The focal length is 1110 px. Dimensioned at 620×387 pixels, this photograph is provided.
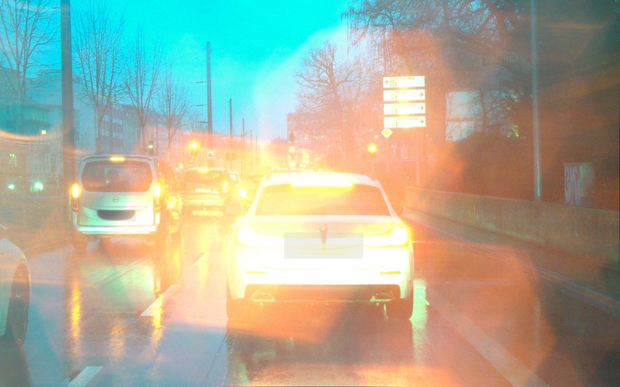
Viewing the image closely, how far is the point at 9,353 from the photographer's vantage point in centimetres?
864

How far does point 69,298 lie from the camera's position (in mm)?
20135

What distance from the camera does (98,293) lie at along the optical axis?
20161 mm

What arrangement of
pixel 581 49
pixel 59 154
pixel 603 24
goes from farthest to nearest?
pixel 59 154
pixel 581 49
pixel 603 24

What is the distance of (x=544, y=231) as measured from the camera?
65.8 ft

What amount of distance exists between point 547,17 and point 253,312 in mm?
16736

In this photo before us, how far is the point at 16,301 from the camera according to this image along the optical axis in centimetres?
858

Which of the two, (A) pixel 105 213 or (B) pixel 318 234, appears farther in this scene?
(A) pixel 105 213

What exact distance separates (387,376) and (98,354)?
11202 mm

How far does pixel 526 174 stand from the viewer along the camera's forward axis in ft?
96.8

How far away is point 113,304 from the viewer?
66.3 ft

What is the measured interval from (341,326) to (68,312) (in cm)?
1115

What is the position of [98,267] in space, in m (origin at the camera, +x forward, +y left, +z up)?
(20.24, 3.82, -1.42)

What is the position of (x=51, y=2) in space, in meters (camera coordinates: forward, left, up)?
(24.66, 5.71, 4.14)

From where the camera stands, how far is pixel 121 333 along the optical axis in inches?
796

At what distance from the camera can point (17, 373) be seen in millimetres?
8241

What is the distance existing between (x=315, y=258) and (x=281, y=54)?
122 feet

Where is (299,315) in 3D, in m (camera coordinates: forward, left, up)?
(10.00, 0.08, -1.13)

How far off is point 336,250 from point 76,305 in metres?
11.3

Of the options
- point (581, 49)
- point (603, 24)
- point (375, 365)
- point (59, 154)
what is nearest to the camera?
point (375, 365)

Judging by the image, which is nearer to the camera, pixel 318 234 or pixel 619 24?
pixel 318 234

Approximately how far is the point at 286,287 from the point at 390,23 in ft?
123

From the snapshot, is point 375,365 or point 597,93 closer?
point 375,365
